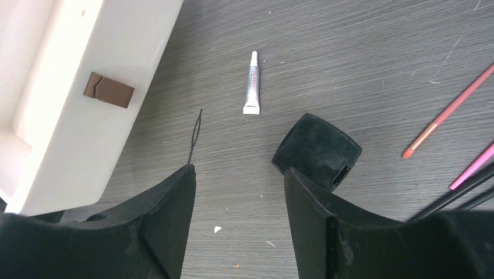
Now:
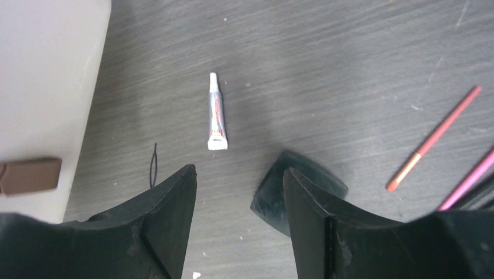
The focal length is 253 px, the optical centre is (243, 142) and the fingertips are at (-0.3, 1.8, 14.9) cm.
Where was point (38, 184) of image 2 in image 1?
[116, 99]
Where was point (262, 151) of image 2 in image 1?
[288, 117]
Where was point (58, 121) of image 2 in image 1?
[137, 61]
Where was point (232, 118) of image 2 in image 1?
[266, 89]
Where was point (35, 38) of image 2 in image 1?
out of view
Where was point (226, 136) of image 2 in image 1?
[259, 104]
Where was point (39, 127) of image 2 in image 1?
[125, 60]
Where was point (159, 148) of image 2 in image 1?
[203, 113]
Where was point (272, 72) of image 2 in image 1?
[303, 52]
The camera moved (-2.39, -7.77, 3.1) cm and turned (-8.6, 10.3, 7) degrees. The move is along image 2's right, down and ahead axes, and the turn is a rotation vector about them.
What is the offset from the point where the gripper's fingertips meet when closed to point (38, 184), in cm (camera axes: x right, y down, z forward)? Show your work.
Same point in image 1: (116, 99)
Lens distortion: small
Corrected for the turn = (116, 99) rotated by (8.6, -10.3, -7) degrees = (39, 72)
Disparity in y = 72 - 184 = -112 px
Pixels from centre = 72 - 142 = -70 px
Depth = (focal length · move down - pixels from centre · move ahead) / disparity = (253 · (-7.77) - (-70) · 3.1) / (-112) = (-1965.81 - (-217)) / (-112) = -1748.81 / (-112) = 15.6 cm
Right of the camera ≈ -12.9 cm
Down from the camera ≈ 2.6 cm
From the fingertips = (right, down, depth) - fingertips = (-12.9, 2.6, 15.6) - (-0.3, 1.8, 14.9) = (-12.6, 0.8, 0.7) cm
Between the fingers? no
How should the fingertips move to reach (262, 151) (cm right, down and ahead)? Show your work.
Same point in image 1: (288, 117)
Lens distortion: small
Corrected for the turn = (288, 117) rotated by (8.6, -10.3, -7) degrees = (237, 76)
Disparity in y = 76 - 151 = -75 px
Pixels from centre = 76 - 142 = -66 px
Depth = (focal length · move down - pixels from centre · move ahead) / disparity = (253 · (-7.77) - (-66) · 3.1) / (-75) = (-1965.81 - (-204.6)) / (-75) = -1761.21 / (-75) = 23.5 cm
Right of the camera = (x - centre x) · depth / focal length = (262 - 243) · 23.5 / 253 = 1.8 cm
Down from the camera = (y - centre y) · depth / focal length = (151 - 142) · 23.5 / 253 = 0.8 cm
From the fingertips = (right, down, depth) - fingertips = (1.8, 0.8, 23.5) - (-0.3, 1.8, 14.9) = (2.1, -1.0, 8.6) cm
Between the fingers? no
